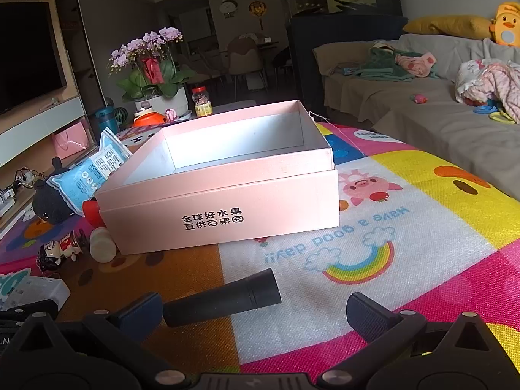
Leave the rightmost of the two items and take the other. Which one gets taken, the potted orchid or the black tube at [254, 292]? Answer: the potted orchid
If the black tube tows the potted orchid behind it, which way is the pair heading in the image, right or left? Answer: right
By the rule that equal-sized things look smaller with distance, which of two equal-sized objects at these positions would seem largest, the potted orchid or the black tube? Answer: the black tube
